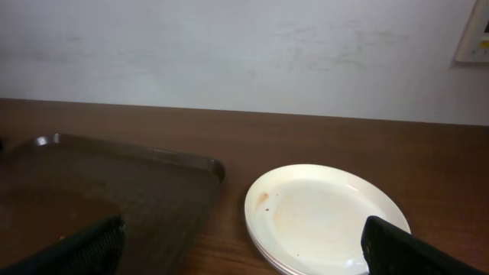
Which way, and how far, should the hand shift sideways to be centered on the top plate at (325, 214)?
A. right by 10.5 cm B. left by 10.5 cm
A
Depth to the top plate, please.
A. 46.0 cm B. 31.6 cm
B
